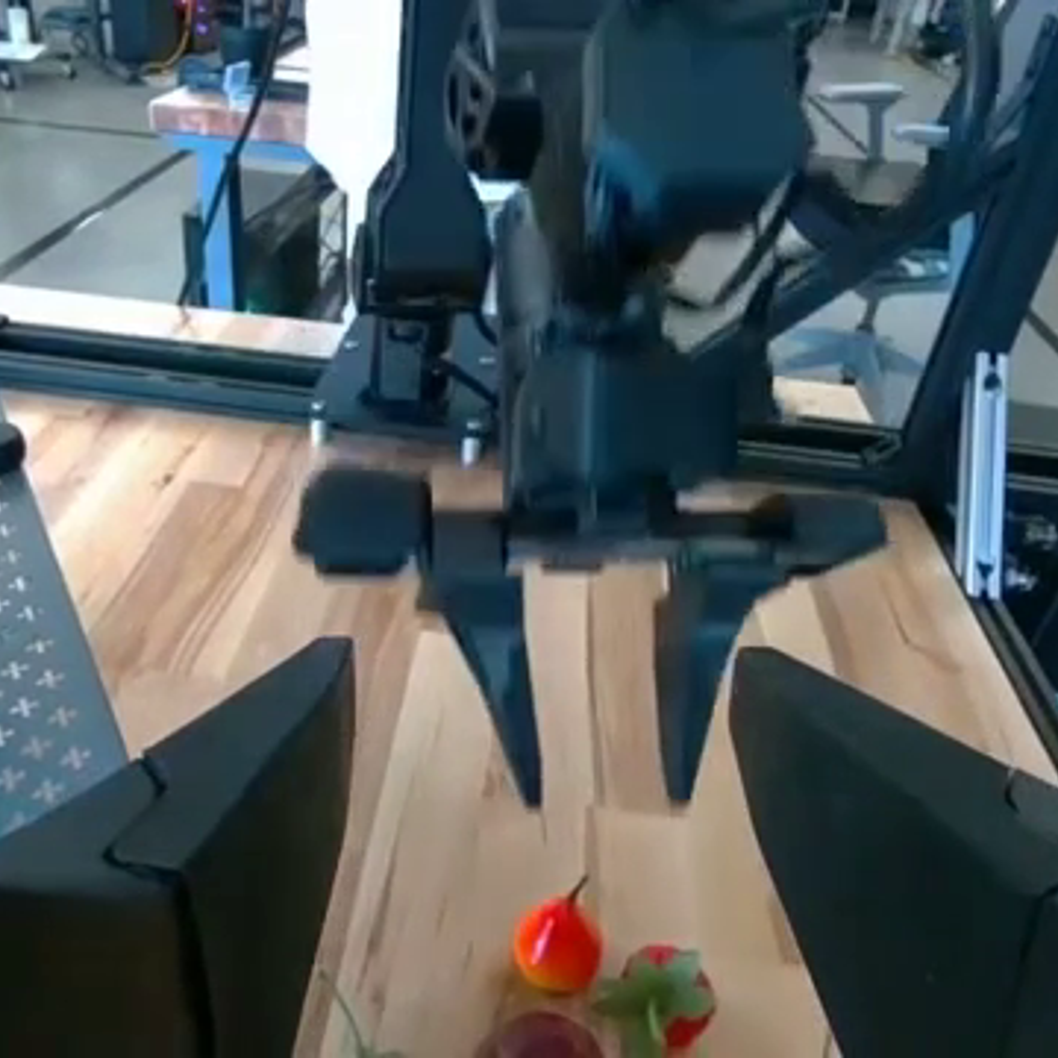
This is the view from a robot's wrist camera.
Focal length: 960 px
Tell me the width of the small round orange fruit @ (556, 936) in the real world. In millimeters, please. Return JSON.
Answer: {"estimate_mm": 31}
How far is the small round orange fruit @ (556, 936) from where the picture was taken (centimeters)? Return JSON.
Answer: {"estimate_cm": 34.5}
